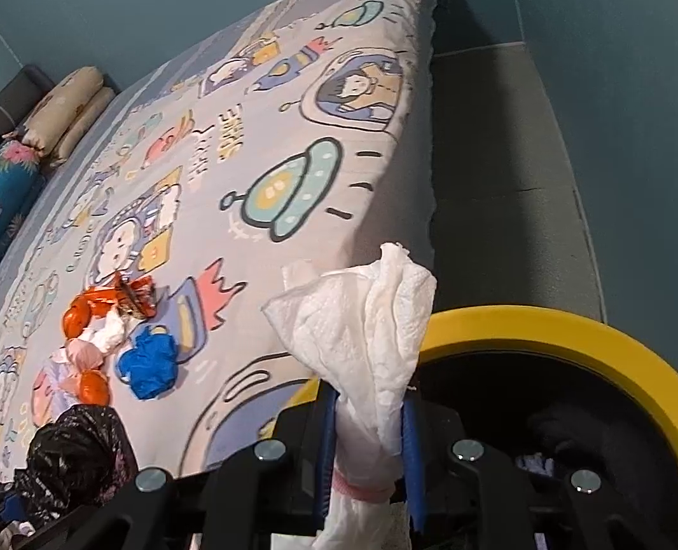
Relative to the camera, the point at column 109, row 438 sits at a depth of 6in.
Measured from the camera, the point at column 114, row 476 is 5in away.
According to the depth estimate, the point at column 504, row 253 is 32in from the camera.
